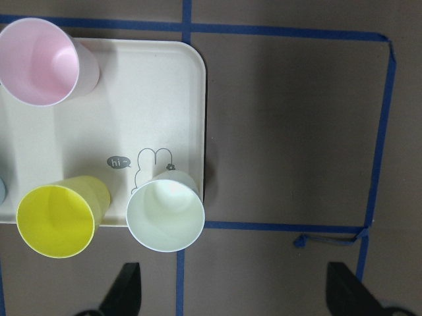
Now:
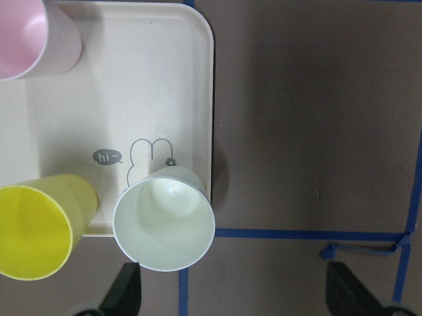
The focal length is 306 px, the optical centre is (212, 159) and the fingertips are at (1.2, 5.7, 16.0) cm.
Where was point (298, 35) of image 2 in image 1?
[274, 66]
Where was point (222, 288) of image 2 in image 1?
[212, 271]
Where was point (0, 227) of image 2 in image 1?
[36, 217]
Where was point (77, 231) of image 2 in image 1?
[97, 222]
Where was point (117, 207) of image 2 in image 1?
[129, 203]
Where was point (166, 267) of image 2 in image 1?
[165, 249]
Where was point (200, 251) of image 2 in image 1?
[192, 238]
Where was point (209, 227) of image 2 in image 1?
[200, 219]
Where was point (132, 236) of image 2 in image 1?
[140, 225]
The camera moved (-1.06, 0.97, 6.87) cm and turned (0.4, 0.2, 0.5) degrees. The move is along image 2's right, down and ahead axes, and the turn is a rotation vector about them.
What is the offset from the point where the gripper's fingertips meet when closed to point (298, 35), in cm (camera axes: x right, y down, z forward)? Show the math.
Match in image 1: (274, 66)
Lens distortion: small
Corrected for the turn = (274, 66) rotated by (-0.4, -0.2, -0.5) degrees = (272, 68)
Parallax in y = 68 - 35 = 33 px
Pixels from centre = 68 - 159 = -91 px
Depth = (focal length * move down - pixels from centre * move ahead) / parallax = (306 * 0.97 - (-91) * 6.87) / 33 = (296.82 - (-625.17)) / 33 = 921.99 / 33 = 27.9 cm
Right of the camera = (x - centre x) * depth / focal length = (298 - 212) * 27.9 / 306 = 7.8 cm
Down from the camera = (y - centre y) * depth / focal length = (35 - 159) * 27.9 / 306 = -11.3 cm
Offset = (right, down, depth) - fingertips = (7.8, -11.3, 27.9) - (1.2, 5.7, 16.0) = (6.6, -17.0, 11.9) cm
If I closed now, would that point be between the fingertips? no
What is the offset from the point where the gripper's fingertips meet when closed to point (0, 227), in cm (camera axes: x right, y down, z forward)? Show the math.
Match in image 1: (36, 217)
Lens distortion: small
Corrected for the turn = (36, 217) rotated by (-0.4, -0.2, -0.5) degrees = (35, 221)
Parallax in x = 35 - 0 = 35 px
Pixels from centre = 35 - 212 = -177 px
Depth = (focal length * move right - pixels from centre * move ahead) / parallax = (306 * (-1.06) - (-177) * 6.87) / 35 = (-324.36 - (-1215.99)) / 35 = 891.63 / 35 = 25.5 cm
Right of the camera = (x - centre x) * depth / focal length = (0 - 212) * 25.5 / 306 = -17.7 cm
Down from the camera = (y - centre y) * depth / focal length = (227 - 159) * 25.5 / 306 = 5.7 cm
Offset = (right, down, depth) - fingertips = (-17.7, 5.7, 25.5) - (1.2, 5.7, 16.0) = (-18.9, 0.0, 9.5) cm
If I closed now, would that point be between the fingertips? no
